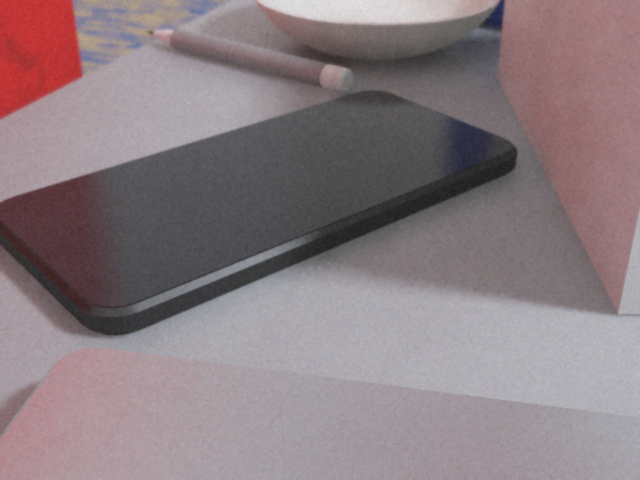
### Depth to the surface at [387, 34], please. I need it in cm. Round it.
37 cm

### What's the depth of the bowl at [377, 35] in this frame in cm? Round it.
37 cm

### What depth does the camera see the pen at [258, 59] at in cm? Round it.
38 cm

### Tell which is farther away: the surface at [459, 130] or the surface at [591, 156].
the surface at [459, 130]

### Which is the more distant of the surface at [223, 155] and the surface at [302, 28]?
the surface at [302, 28]

### Check whether the distance from the camera to the phone at [240, 205] exceeds 50 cm.
no

### Give the depth of the surface at [341, 403] relative to the camera. I need it in cm. Round it.
18 cm

